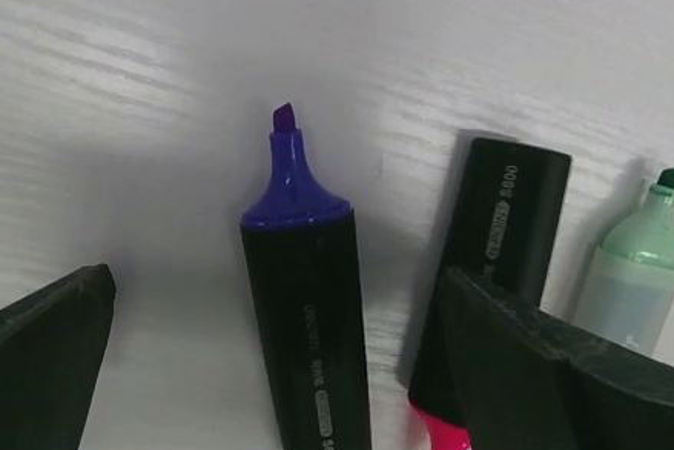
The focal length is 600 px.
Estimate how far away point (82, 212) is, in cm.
14.7
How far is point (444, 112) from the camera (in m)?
0.149
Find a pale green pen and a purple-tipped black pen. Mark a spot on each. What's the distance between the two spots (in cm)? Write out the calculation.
Pale green pen: pixel (628, 280), depth ≈ 15.4 cm
Purple-tipped black pen: pixel (306, 335), depth ≈ 14.6 cm
Difference in the image plane ≈ 8.4 cm
Depth difference = 15.4 - 14.6 = 0.8 cm
Straight-line distance = √(difference in the image plane² + depth difference²) = √(8.4² + 0.8²) = 8.4 cm
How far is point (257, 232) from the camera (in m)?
0.139
